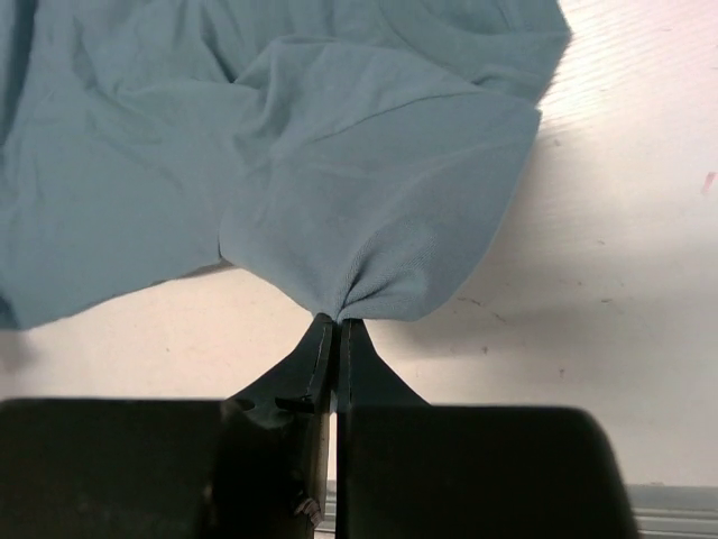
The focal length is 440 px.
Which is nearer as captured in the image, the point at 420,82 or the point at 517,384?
the point at 420,82

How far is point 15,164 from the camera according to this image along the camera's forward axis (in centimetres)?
42.1

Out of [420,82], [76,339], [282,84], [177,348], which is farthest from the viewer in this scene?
[76,339]

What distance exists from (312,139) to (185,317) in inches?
8.06

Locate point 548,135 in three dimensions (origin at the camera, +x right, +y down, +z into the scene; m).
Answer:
(0.114, -0.085, 0.264)

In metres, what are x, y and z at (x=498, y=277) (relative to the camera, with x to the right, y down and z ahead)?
(0.093, 0.001, 0.293)

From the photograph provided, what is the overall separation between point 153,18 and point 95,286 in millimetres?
244

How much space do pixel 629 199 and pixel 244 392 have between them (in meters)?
0.260

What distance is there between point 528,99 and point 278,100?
16.0 cm

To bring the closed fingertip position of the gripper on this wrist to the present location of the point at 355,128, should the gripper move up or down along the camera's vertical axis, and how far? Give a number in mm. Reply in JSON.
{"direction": "up", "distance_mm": 112}

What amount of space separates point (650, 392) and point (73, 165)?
487mm

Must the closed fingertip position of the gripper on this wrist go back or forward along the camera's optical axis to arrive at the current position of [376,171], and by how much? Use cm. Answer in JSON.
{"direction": "forward", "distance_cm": 12.7}

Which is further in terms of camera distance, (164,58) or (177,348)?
(177,348)

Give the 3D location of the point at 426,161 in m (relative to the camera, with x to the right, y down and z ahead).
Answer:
(0.040, -0.068, 0.258)

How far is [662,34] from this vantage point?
235 mm

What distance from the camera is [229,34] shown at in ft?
1.010

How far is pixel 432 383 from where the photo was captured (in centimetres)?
32.6

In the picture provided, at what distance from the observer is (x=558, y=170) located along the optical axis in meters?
0.266

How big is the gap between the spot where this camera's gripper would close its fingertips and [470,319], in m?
0.178

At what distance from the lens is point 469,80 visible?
26.2cm

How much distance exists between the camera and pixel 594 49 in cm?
24.6

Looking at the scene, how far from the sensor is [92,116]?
0.369m

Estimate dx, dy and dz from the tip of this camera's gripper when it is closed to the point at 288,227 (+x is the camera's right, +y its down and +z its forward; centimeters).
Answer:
(-4.1, -4.9, 14.6)

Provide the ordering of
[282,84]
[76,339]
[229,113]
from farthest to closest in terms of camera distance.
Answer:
[76,339]
[229,113]
[282,84]

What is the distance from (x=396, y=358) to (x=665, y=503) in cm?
20.1

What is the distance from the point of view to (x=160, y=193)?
0.360 m
